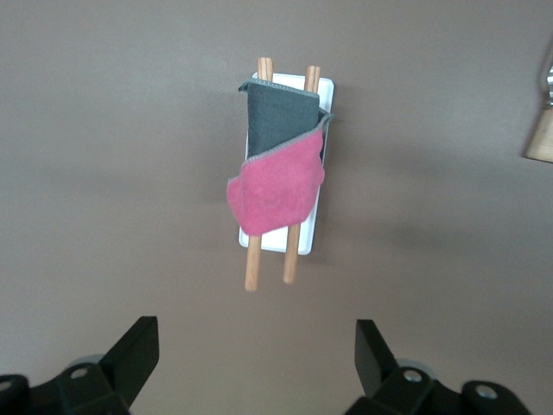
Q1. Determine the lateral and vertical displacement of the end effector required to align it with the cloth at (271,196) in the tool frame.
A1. Move 0.2 centimeters right and 6.1 centimeters up.

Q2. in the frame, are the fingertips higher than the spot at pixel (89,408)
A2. Yes.

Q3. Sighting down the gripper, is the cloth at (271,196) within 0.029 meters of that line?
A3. no

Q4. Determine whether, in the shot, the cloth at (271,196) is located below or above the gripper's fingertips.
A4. In the shot, the cloth at (271,196) is above the gripper's fingertips.

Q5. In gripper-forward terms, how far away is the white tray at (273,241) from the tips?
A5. 30.0 centimeters from the fingertips.

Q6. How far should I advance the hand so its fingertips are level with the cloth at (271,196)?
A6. 18.8 centimeters along the approach axis.

